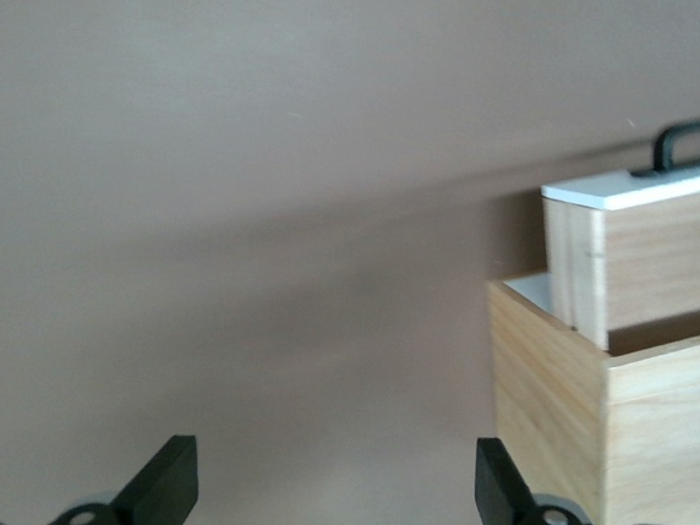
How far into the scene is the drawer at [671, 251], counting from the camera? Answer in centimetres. About 37.6 centimetres
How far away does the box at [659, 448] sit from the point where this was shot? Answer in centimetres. About 35.9 centimetres
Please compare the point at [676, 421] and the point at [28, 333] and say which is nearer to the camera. The point at [676, 421]
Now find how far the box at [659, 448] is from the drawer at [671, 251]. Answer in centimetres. About 15.8 centimetres
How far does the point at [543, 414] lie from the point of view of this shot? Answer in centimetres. About 45.3 centimetres
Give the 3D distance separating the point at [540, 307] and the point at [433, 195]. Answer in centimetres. About 15.5 centimetres
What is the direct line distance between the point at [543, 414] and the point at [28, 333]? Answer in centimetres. About 50.4 centimetres
